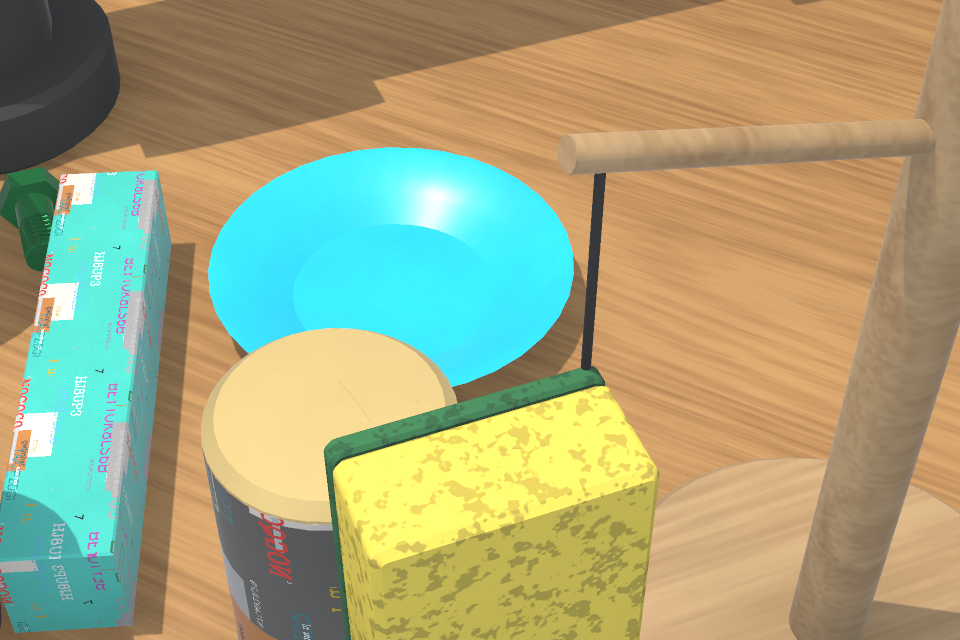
Depth reading at the point at (x=82, y=268)?
roughly 22.9in
Quick one: how much further out is the bolt @ (x=31, y=210) than the box @ (x=87, y=409)?
roughly 4.2in
Looking at this photo, is the plate @ (x=396, y=258) or the point at (x=212, y=553) farther from where the picture was taken?
the plate @ (x=396, y=258)
What is the distance between the camera and the point at (x=852, y=414)?
roughly 16.6in
What depth would a depth sensor at the camera report for the point at (x=594, y=83)?
roughly 28.9in
What's the camera depth reading for the point at (x=24, y=51)?
roughly 26.8in
